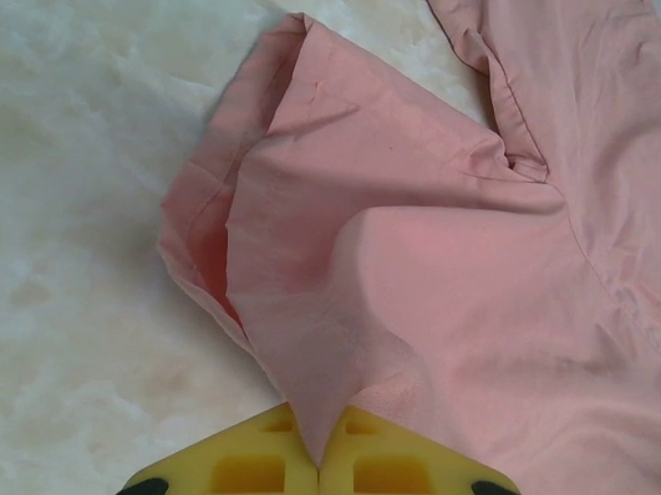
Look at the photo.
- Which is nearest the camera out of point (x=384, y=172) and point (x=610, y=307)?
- Point (x=384, y=172).
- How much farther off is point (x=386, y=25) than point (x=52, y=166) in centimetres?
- About 12.0 cm.
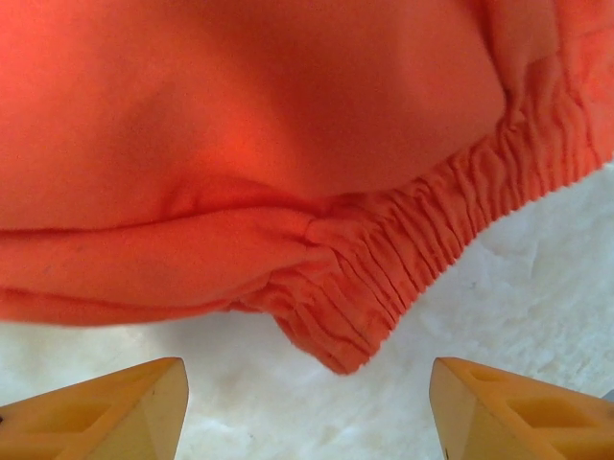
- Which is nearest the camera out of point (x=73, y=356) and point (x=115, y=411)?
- Point (x=115, y=411).
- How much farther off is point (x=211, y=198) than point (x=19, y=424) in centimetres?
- About 2.5 cm.
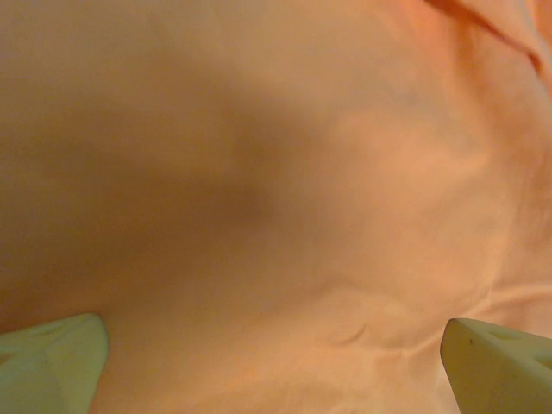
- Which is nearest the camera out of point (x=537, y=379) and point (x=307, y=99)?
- Point (x=537, y=379).
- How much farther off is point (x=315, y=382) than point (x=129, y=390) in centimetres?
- About 4.1 cm.
